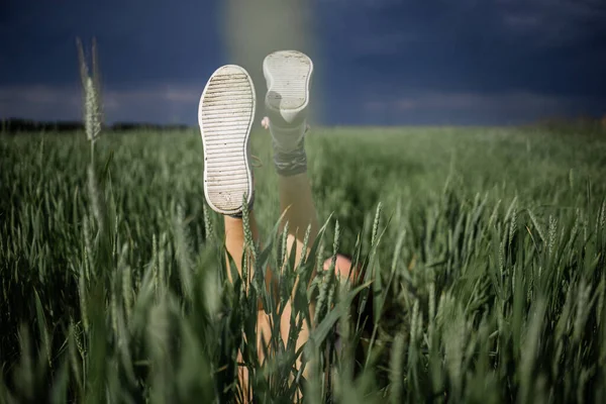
Compute the depth of the spot at pixel (434, 239) in camera coordinates. (Unit: centimetres) Format: JSON -> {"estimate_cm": 135.9}
What's the length of the vector from the white sneaker @ (226, 139) to the spot at pixel (217, 186)? (Unit: centimetres) Format: JSON -> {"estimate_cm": 8.6}
Depth of the white sneaker @ (226, 139) from the viewer? (Unit: centimetres) Format: JSON -> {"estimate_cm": 110.2}
Of the spot at pixel (218, 134) and the spot at pixel (276, 126), which one is farther from the camera? Format: JSON -> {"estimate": "spot at pixel (276, 126)"}
Say the depth of the spot at pixel (217, 186). (Unit: centimetres) Format: JSON -> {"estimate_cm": 108.3}
Straight-line distance, the spot at pixel (276, 126) to the spot at pixel (218, 134)? (Unit: centimetres) Format: JSON -> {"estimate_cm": 23.1}
